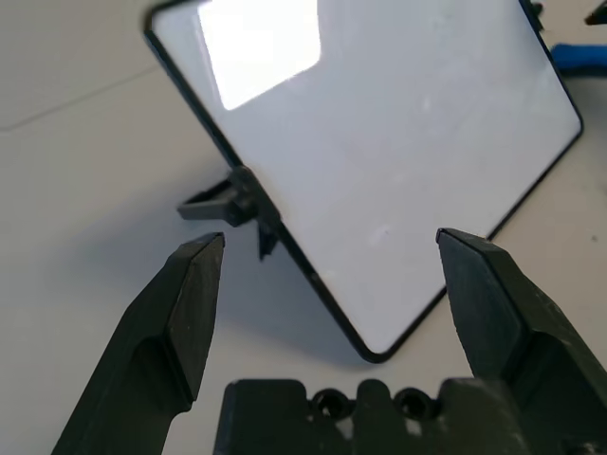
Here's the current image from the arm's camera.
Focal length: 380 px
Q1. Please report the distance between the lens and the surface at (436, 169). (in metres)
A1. about 0.103 metres

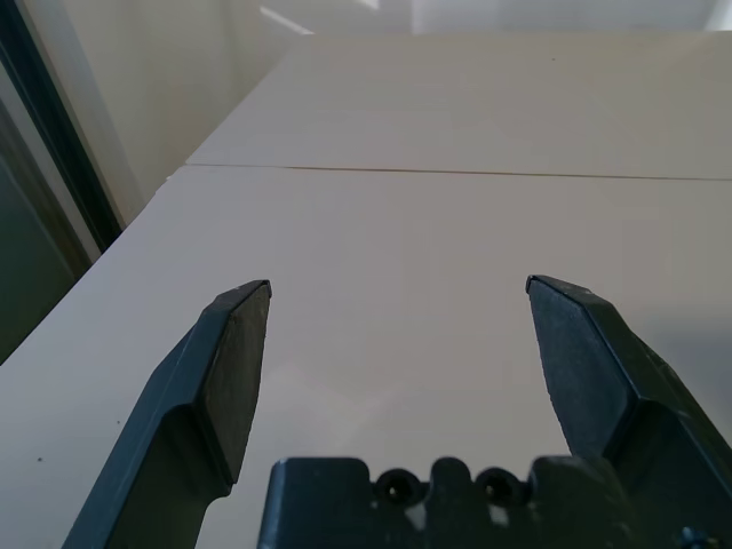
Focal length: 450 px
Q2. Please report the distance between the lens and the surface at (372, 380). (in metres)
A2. about 0.245 metres

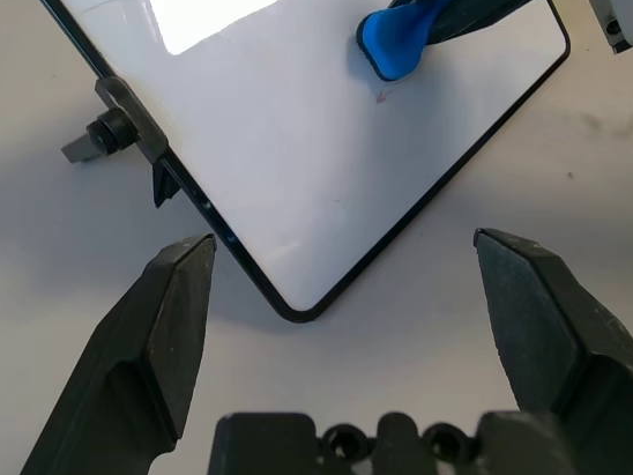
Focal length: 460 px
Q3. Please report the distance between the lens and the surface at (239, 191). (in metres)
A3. about 0.084 metres

